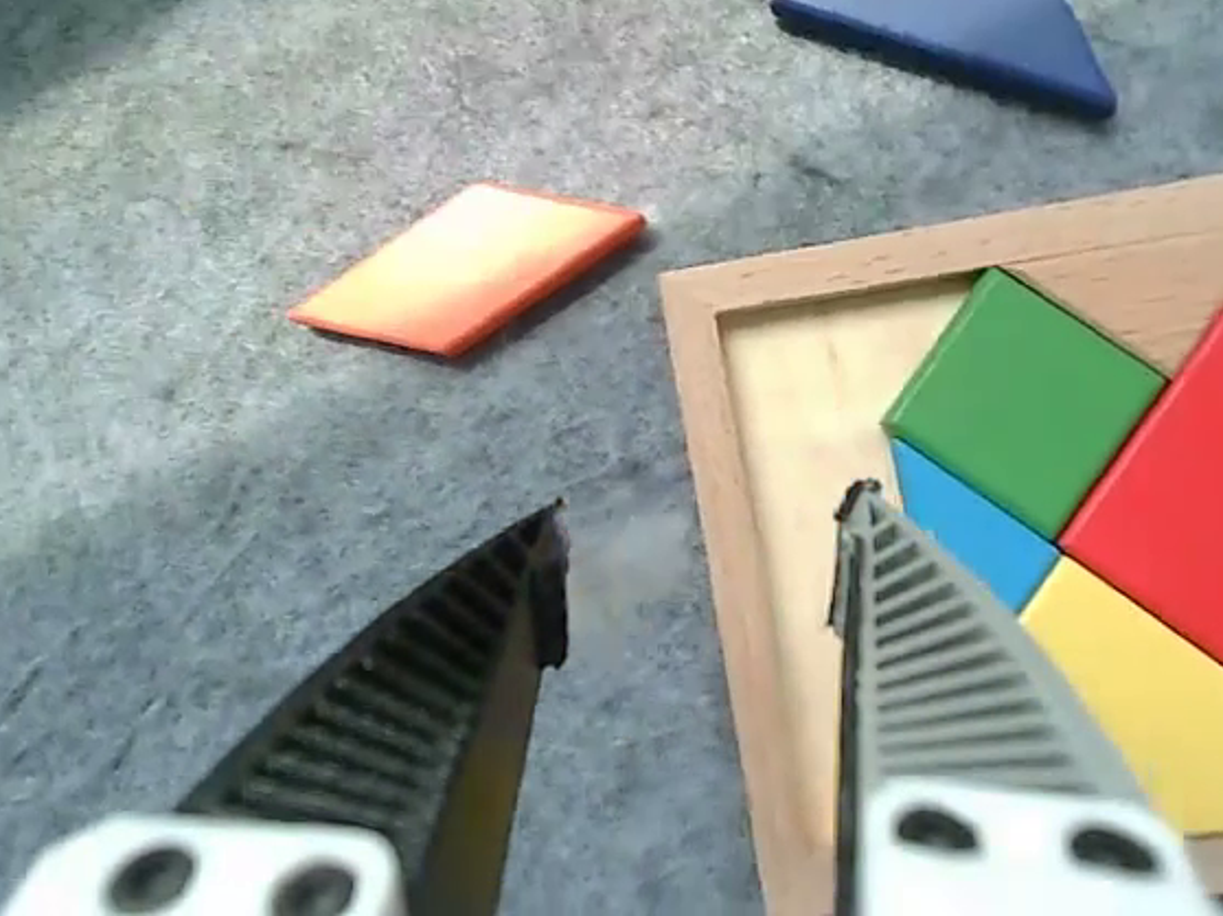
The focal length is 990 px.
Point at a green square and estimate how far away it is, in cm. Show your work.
Location: (1022, 397)
Endpoints: (936, 343), (1111, 461)
Span in the image = sqrt((1111 - 936)^2 + (461 - 343)^2) = 211 px
Actual span ≈ 3.6 cm
Distance = focal length * actual span / span in the image = 990 * 3.6 / 211 = 16.9 cm
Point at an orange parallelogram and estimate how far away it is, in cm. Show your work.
Location: (472, 264)
Endpoints: (431, 212), (505, 326)
Span in the image = sqrt((505 - 431)^2 + (326 - 212)^2) = 136 px
Actual span ≈ 2.7 cm
Distance = focal length * actual span / span in the image = 990 * 2.7 / 136 = 19.7 cm
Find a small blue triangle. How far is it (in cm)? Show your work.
Location: (974, 529)
Endpoints: (898, 477), (1040, 584)
Span in the image = sqrt((1040 - 898)^2 + (584 - 477)^2) = 178 px
Actual span ≈ 3.0 cm
Distance = focal length * actual span / span in the image = 990 * 3.0 / 178 = 16.7 cm
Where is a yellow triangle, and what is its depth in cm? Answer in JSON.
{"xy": [1171, 706], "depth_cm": 17.0}
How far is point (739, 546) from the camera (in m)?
0.182
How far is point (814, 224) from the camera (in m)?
0.194
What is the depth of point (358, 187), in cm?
20.8
